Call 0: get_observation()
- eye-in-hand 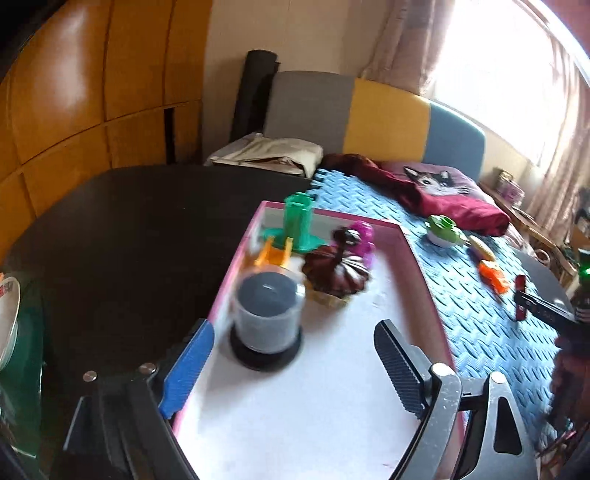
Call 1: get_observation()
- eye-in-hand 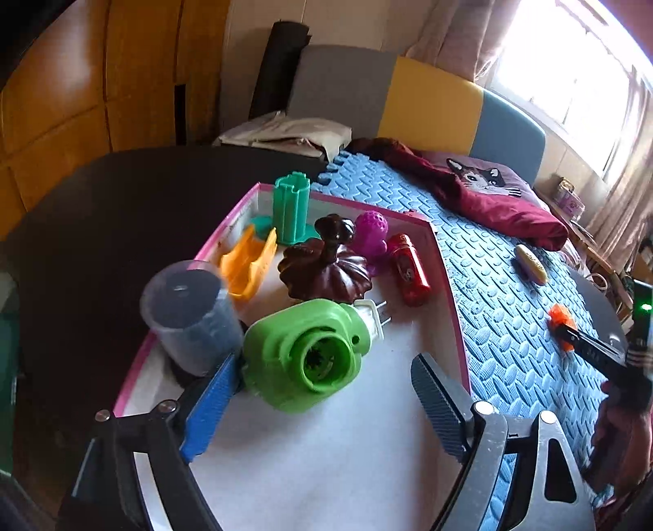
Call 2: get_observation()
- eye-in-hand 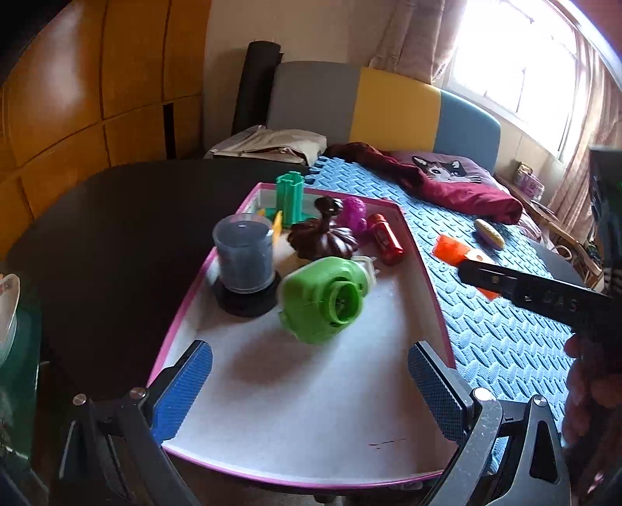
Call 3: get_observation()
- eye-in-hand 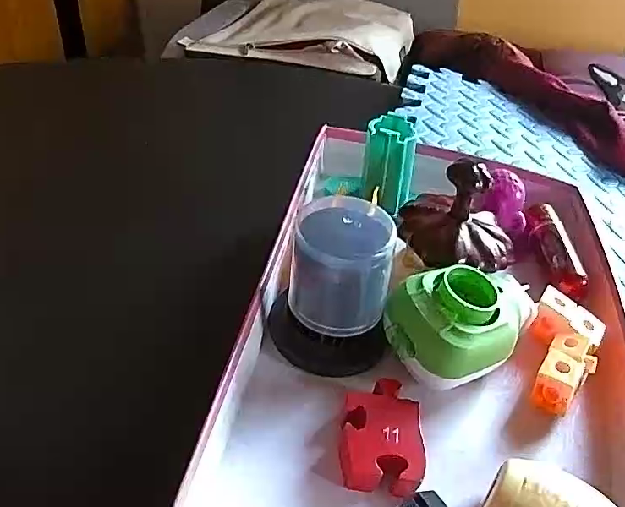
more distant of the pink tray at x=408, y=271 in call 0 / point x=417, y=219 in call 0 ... point x=417, y=219 in call 0
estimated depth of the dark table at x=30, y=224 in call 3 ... 34.2 centimetres
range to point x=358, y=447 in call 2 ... 11.7 centimetres
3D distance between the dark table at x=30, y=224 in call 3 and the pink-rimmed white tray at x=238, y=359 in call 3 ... 23.6 centimetres
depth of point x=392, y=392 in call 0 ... 14.4 centimetres
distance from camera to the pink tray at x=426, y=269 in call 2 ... 20.4 centimetres
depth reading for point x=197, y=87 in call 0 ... 97.8 centimetres
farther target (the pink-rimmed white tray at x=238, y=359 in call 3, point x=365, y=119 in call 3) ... point x=365, y=119 in call 3
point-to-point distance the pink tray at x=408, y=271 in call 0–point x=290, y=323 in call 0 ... 17.6 centimetres
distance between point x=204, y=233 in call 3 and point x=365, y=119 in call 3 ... 21.7 centimetres
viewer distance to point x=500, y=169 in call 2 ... 105.0 centimetres
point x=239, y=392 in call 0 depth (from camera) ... 13.7 centimetres
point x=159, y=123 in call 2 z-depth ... 79.1 centimetres
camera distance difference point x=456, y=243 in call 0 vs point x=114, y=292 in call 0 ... 9.6 centimetres
